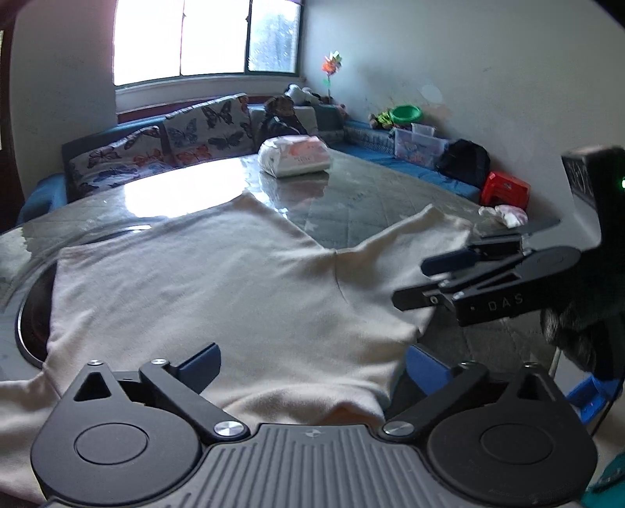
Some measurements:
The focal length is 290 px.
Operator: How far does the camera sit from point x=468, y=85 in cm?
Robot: 159 cm
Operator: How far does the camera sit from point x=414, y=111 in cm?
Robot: 195 cm
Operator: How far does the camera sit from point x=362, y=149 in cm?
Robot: 221 cm
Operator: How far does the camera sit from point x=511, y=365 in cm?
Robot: 19 cm
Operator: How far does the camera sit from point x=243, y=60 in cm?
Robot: 231 cm
